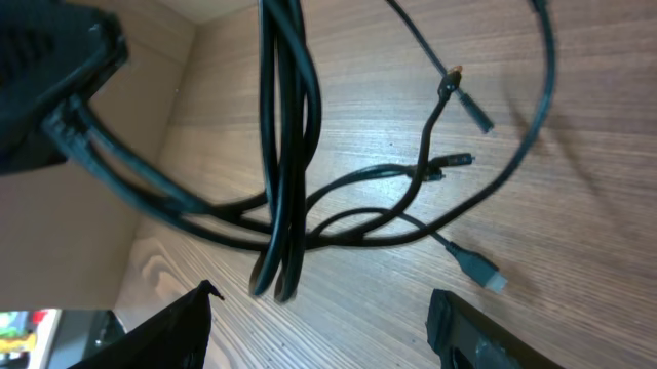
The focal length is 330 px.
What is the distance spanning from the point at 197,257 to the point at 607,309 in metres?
0.601

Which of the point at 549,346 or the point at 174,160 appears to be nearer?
the point at 549,346

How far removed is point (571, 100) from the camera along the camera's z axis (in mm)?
281

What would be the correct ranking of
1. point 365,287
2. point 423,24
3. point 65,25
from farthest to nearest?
point 423,24 > point 365,287 > point 65,25

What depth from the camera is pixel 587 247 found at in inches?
9.96

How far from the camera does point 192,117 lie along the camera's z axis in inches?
31.15

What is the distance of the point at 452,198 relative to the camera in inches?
13.06

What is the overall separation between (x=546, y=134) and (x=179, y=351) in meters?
0.321

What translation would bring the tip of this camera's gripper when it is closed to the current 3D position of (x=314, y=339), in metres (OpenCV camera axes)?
(-0.013, 0.157, 0.313)

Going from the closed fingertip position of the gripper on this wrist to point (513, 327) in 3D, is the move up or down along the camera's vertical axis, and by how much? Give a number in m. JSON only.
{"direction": "down", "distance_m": 0.085}

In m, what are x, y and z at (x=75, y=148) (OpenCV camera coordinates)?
(-0.084, -0.012, 0.110)

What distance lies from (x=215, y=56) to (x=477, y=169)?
676 mm

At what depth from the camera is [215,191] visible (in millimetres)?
645

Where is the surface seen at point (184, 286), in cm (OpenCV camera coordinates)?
(-27.4, 20.0, 64.5)

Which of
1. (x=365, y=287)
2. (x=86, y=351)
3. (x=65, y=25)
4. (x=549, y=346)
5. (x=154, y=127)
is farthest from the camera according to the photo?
(x=86, y=351)

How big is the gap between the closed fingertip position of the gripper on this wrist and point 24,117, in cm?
11.1

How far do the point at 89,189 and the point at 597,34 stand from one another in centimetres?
95.4

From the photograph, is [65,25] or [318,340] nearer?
[65,25]

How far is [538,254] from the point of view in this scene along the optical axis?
27.3 centimetres

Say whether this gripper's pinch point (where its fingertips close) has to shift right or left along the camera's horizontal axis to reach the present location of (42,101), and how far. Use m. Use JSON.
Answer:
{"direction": "left", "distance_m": 0.089}

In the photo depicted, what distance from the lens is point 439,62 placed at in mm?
374

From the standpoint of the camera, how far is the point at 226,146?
2.140 feet

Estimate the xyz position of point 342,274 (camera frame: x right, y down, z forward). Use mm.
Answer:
(21, 109, 401)

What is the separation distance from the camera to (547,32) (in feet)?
1.001

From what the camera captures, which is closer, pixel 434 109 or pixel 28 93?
pixel 28 93

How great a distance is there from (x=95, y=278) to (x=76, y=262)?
0.205ft

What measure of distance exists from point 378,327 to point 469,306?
0.303m
